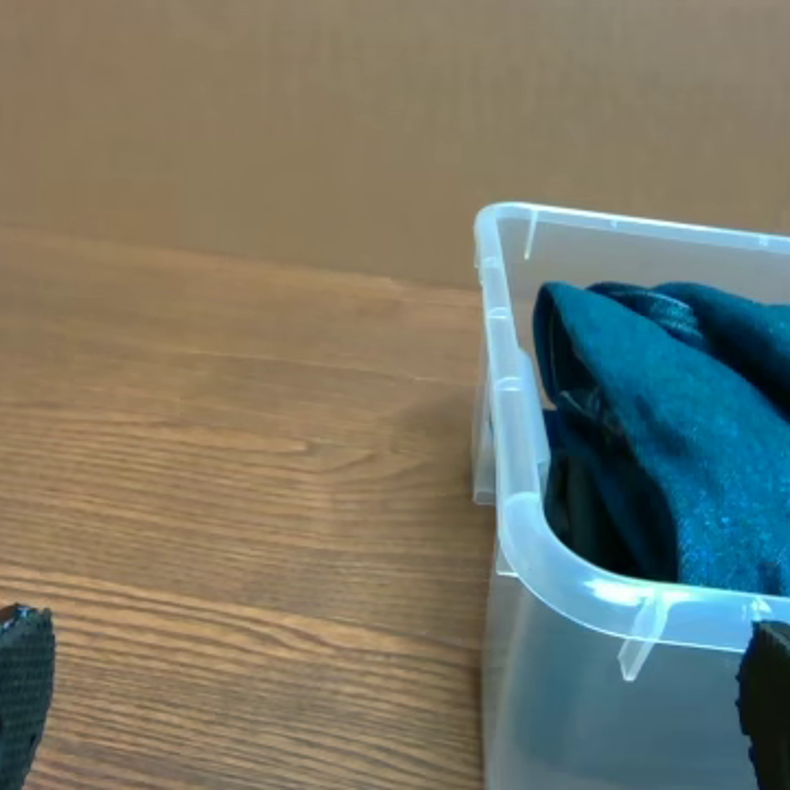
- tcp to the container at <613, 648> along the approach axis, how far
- I'd say 4.9 cm.
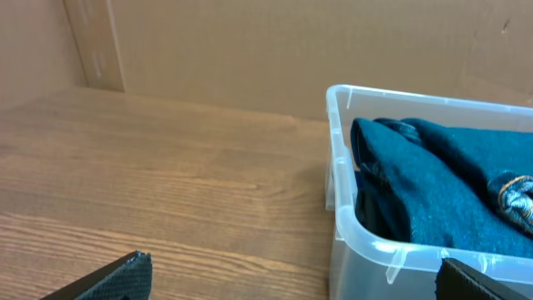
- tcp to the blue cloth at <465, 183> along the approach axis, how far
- I'd say 10.9 cm.
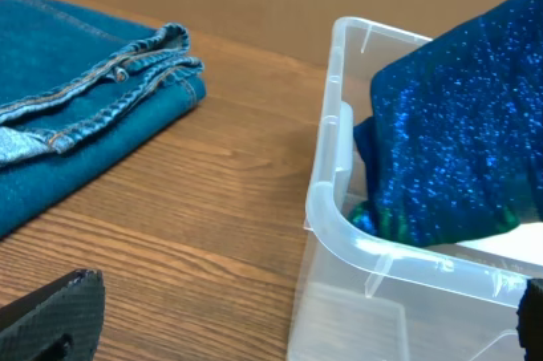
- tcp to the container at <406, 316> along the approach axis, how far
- I'd say 6.0 cm.
